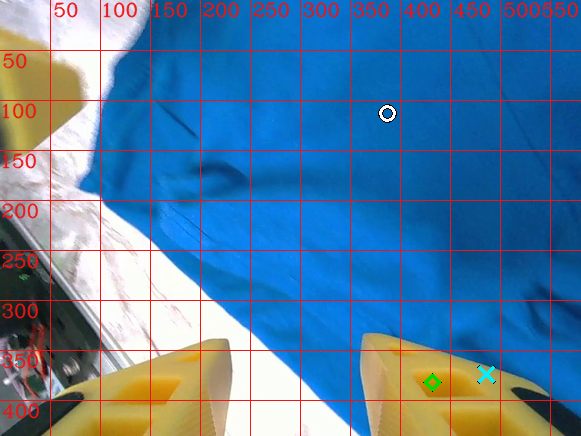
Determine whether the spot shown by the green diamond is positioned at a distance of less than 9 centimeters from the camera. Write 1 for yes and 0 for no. 1
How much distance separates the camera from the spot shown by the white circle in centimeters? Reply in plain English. Along the camera's viewing axis, the spot shown by the white circle is 14.8 centimeters out.
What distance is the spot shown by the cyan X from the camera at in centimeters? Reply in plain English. Judging by eye, the spot shown by the cyan X is 6.8 centimeters from the camera.
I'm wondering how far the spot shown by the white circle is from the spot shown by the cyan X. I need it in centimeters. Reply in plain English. A straight line from the spot shown by the cyan X to the spot shown by the white circle would be 10.9 centimeters long.
